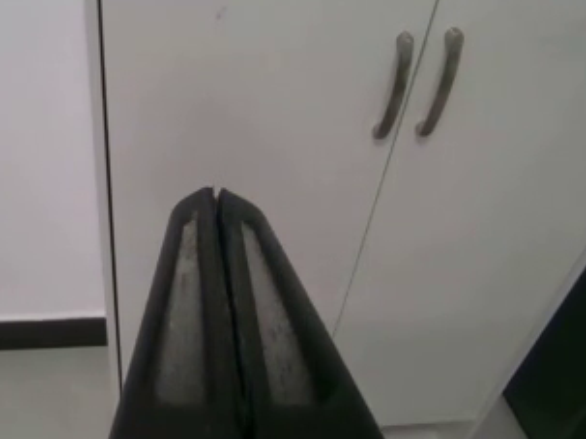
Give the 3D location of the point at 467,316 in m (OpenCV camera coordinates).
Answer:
(0.191, 0.110, 0.772)

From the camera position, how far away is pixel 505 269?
726 millimetres

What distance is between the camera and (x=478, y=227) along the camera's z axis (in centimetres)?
67.2

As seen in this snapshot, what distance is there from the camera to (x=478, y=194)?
2.098ft

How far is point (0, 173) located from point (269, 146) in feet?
1.492

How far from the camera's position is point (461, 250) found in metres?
0.690

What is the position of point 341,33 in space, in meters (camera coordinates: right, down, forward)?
(0.033, -0.136, 0.486)

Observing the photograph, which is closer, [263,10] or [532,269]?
[263,10]

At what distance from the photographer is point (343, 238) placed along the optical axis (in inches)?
25.14

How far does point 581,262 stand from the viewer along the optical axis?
2.427 feet

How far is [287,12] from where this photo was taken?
0.461 meters

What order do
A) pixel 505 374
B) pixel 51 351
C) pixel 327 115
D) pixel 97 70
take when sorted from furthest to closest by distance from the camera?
1. pixel 51 351
2. pixel 505 374
3. pixel 327 115
4. pixel 97 70

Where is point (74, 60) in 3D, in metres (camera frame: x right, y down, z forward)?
(-0.255, -0.187, 0.720)

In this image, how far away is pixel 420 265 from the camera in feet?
2.273

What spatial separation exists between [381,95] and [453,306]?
31.3 cm

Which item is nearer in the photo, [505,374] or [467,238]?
[467,238]

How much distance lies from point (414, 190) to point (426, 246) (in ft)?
0.268

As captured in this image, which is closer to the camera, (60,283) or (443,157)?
(443,157)

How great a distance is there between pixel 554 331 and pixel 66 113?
0.757 m

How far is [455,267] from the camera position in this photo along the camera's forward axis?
2.323ft

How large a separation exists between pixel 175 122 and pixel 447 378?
1.780 ft

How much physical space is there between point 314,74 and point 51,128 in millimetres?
424

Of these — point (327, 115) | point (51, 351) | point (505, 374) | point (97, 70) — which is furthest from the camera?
point (51, 351)
